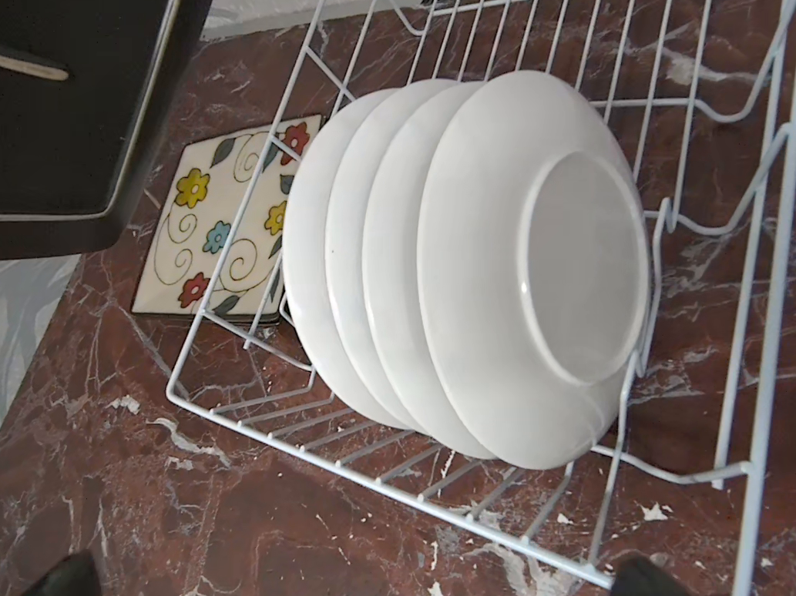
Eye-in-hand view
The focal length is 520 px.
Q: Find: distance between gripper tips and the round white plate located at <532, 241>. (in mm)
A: Around 182 mm, I'd say.
